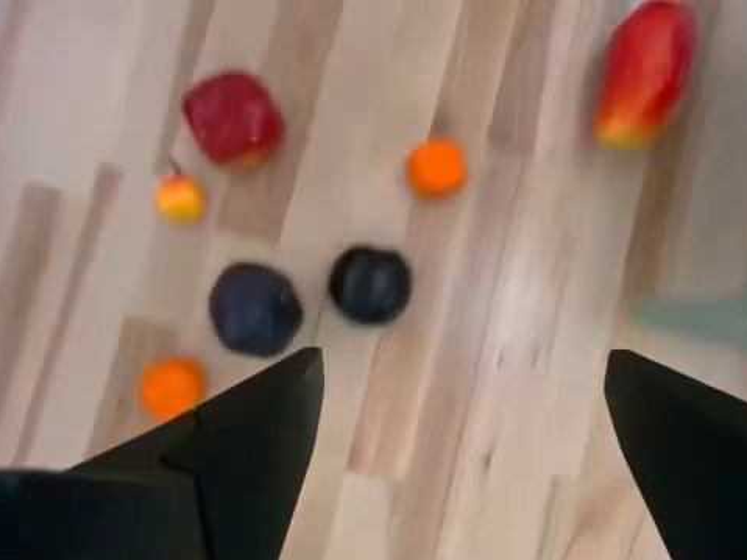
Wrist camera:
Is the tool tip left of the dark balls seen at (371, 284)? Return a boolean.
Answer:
False
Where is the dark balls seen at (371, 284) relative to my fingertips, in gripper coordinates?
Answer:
4.2 cm to the left; 6.0 cm down; 21.3 cm forward
